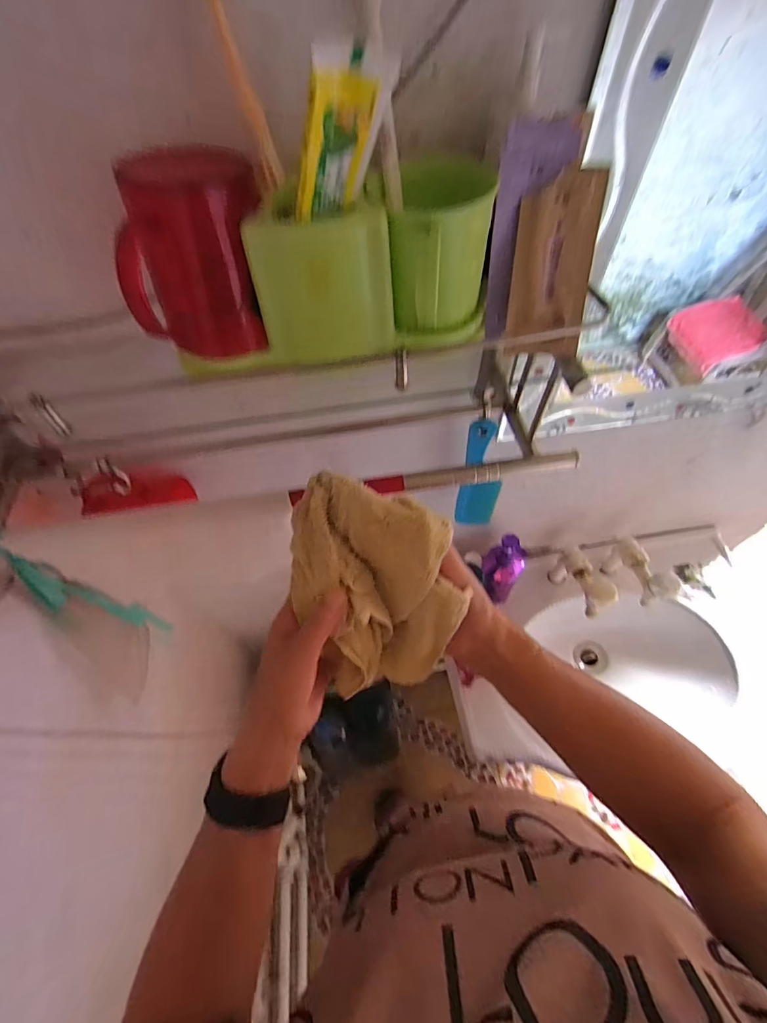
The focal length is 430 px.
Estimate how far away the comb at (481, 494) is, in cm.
55.0
